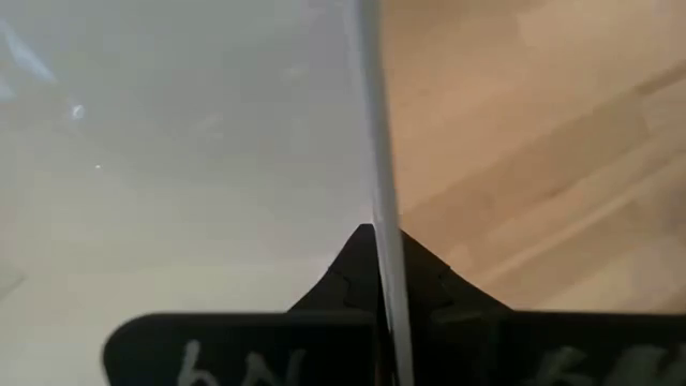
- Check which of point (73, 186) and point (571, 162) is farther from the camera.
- Comparing point (73, 186) with point (571, 162), the object at greater depth is point (571, 162).
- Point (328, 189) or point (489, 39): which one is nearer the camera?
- In the comparison between point (328, 189) and point (489, 39), the closer to the camera is point (328, 189).
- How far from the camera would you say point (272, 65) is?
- From the viewpoint of this photo, point (272, 65) is 21.2 centimeters away.
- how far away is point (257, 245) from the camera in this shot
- As far as I can tell, point (257, 245) is 22.9 centimeters from the camera.
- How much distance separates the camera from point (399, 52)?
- From the lens, point (399, 52) is about 24.7 centimeters away.
